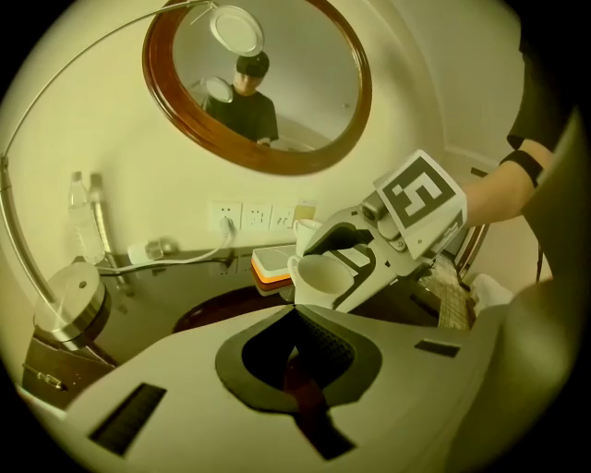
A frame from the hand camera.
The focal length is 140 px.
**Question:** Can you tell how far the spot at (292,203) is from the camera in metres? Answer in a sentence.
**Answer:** The spot at (292,203) has a depth from the camera of 0.483 m.

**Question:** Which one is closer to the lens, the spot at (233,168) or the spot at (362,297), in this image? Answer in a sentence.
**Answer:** In this photo, of the spot at (233,168) and the spot at (362,297), the one closer to the camera is the spot at (362,297).

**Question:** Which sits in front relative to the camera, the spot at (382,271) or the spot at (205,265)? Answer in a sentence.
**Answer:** In this photo, of the spot at (382,271) and the spot at (205,265), the one closer to the camera is the spot at (382,271).

